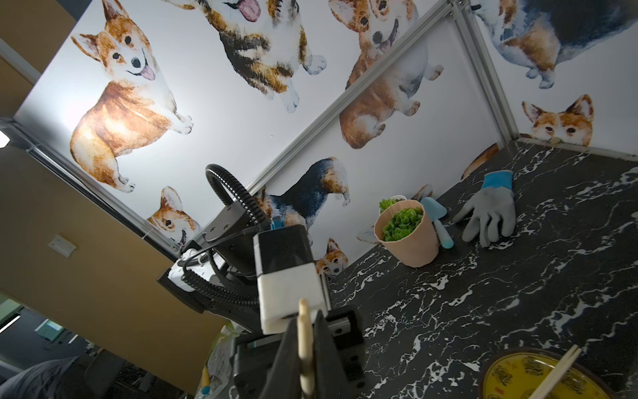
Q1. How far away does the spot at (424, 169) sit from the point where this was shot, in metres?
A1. 0.711m

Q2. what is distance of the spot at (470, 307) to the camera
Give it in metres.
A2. 0.447m

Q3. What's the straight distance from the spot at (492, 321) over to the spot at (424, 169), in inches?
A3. 16.9in

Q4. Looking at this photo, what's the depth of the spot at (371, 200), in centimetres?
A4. 74.1cm

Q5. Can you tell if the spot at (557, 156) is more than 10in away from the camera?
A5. yes

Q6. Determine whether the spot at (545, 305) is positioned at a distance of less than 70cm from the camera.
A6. yes

